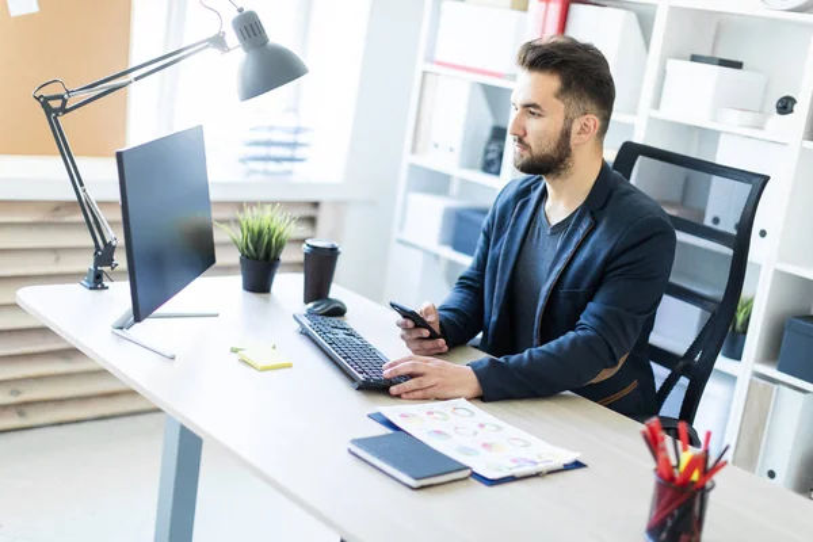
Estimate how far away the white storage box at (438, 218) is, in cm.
384.8
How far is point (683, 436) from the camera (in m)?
1.46
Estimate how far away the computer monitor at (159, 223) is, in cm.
206.8
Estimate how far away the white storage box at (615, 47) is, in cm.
330.1
